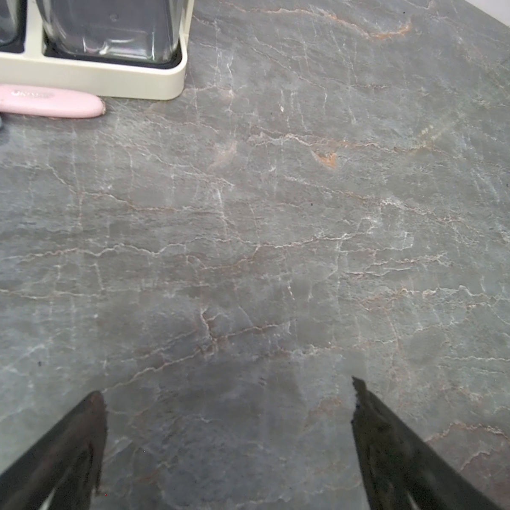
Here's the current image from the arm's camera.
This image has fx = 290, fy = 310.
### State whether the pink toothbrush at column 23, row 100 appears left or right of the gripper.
Left, no doubt.

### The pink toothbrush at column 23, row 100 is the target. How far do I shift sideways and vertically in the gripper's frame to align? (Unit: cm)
Go 10.6 centimeters to the left and 8.6 centimeters up.

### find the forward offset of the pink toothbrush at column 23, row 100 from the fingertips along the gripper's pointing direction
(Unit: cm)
The pink toothbrush at column 23, row 100 is 9.8 centimeters ahead.

